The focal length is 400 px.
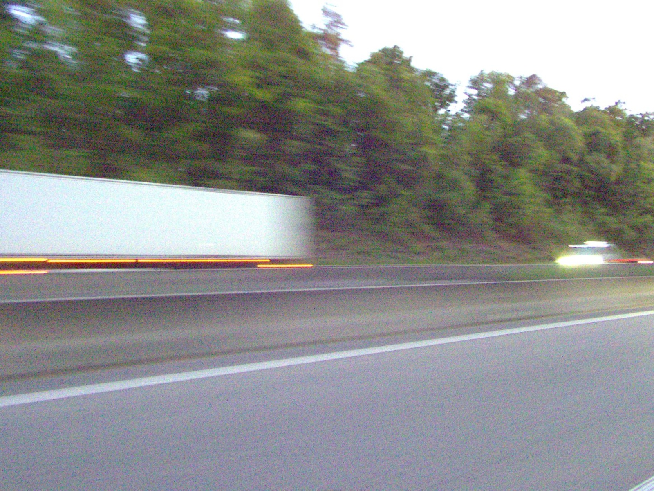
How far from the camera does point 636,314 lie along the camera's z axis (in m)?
10.0

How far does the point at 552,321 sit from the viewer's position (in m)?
8.78

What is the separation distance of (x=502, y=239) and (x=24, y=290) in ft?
170

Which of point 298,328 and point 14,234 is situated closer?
point 298,328

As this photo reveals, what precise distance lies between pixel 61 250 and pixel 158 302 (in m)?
11.5

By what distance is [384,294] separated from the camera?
7037mm

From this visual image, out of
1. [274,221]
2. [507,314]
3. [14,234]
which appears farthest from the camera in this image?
[274,221]

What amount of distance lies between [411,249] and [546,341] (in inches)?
1346

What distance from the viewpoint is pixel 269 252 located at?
18.2 metres

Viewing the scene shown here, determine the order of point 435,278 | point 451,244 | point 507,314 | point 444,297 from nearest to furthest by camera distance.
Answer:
point 444,297
point 507,314
point 435,278
point 451,244

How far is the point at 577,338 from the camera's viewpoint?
7123mm

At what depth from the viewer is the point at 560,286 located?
9.77m

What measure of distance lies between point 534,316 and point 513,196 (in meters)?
54.6

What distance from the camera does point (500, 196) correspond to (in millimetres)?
51332

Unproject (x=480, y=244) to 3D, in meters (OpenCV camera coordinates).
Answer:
(18.08, -0.16, 46.98)

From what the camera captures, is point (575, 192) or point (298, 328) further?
point (575, 192)

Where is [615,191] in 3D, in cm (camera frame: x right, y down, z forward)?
(4928, -886, 6798)

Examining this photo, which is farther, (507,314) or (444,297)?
(507,314)

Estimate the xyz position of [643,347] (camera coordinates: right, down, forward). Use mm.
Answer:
(5248, 1624, 6581)

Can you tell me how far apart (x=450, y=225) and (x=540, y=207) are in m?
13.6

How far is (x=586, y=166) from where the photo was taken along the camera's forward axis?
64715 mm

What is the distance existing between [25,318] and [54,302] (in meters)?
1.25

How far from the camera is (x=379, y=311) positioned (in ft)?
23.0
